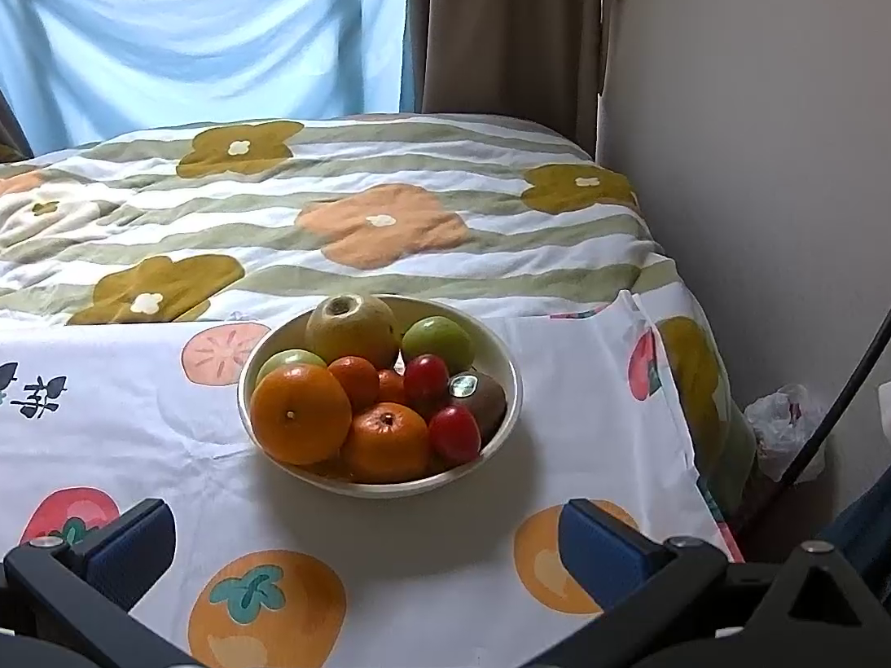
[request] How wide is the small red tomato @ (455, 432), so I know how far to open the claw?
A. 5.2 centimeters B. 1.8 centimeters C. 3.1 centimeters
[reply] C
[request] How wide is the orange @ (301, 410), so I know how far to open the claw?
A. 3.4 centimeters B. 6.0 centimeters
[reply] B
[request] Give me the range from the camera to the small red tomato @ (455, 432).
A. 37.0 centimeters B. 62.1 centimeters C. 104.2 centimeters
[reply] A
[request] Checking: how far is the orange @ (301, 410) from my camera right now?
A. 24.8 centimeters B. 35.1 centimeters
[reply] B
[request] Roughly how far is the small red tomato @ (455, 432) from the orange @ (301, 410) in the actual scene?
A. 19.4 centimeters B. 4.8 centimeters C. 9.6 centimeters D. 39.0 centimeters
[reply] C
